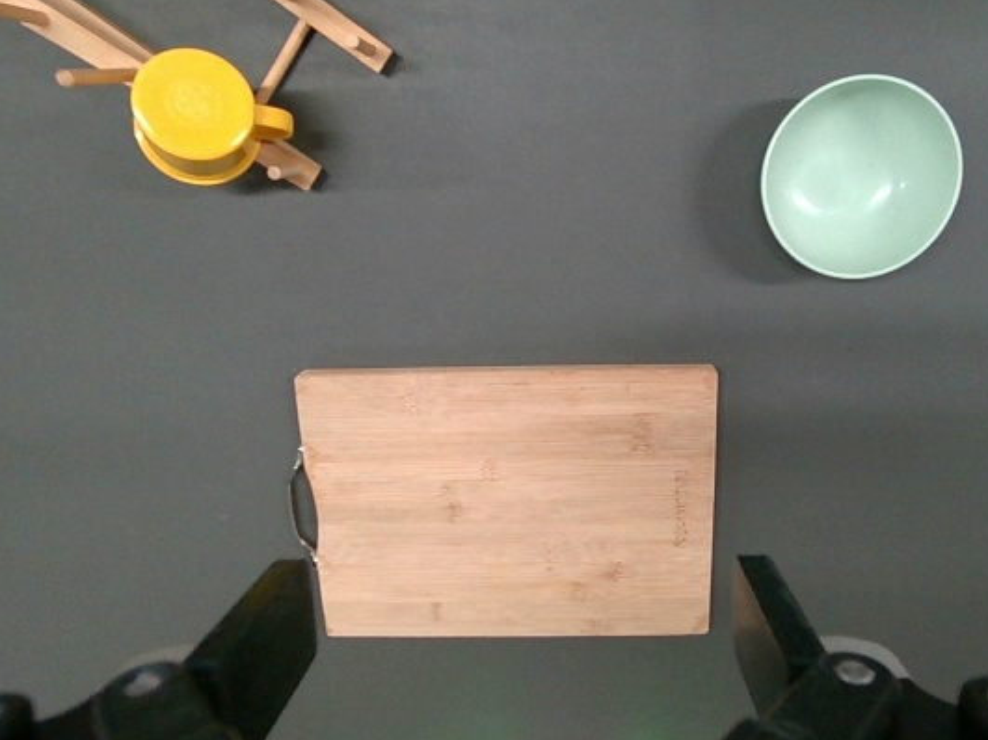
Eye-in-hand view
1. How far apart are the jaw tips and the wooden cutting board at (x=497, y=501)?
17.0 inches
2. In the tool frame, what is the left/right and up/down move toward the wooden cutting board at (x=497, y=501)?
2.0 inches left and 4.4 inches down
